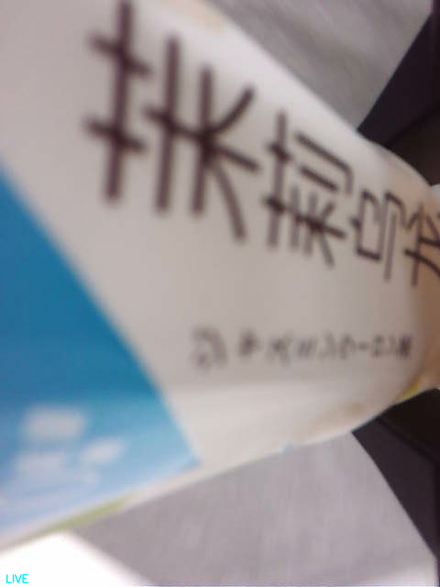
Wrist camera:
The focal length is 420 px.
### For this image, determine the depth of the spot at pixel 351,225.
6.3 cm

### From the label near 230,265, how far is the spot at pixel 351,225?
2.3 cm

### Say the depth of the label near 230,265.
5.1 cm

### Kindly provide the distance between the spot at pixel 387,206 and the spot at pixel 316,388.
3.1 cm

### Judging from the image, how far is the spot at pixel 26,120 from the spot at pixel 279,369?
4.1 cm

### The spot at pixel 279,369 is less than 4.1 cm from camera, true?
no

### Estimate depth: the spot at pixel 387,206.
6.8 cm

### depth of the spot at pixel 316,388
6.2 cm

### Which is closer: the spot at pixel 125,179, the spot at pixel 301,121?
the spot at pixel 125,179

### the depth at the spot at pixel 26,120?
3.8 cm

